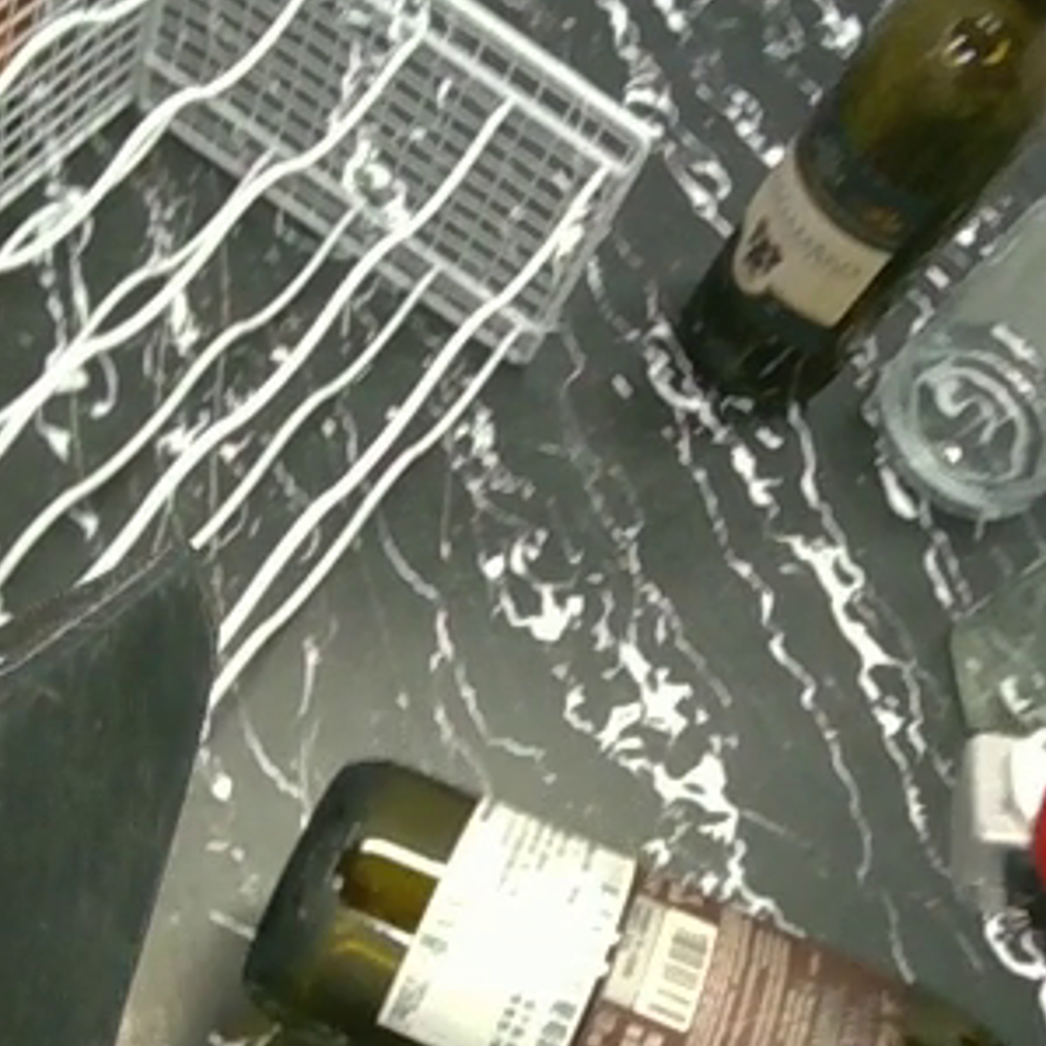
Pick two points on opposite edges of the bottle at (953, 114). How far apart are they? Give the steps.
True size ≈ 6.8 cm
Edge pixels: (861, 41), (1009, 158)
Size in the image = √((1009 - 861)² + (158 - 41)²) = 189 px
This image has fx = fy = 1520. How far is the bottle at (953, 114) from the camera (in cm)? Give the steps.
Depth = focal length × true size / size in the image = 1520 × 6.8 / 189 = 54.7 cm
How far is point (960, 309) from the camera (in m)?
0.636
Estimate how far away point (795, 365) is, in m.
0.646
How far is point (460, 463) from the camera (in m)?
0.596
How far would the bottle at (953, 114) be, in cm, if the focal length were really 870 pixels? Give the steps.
Depth = focal length × true size / size in the image = 870 × 6.8 / 189 = 31.3 cm
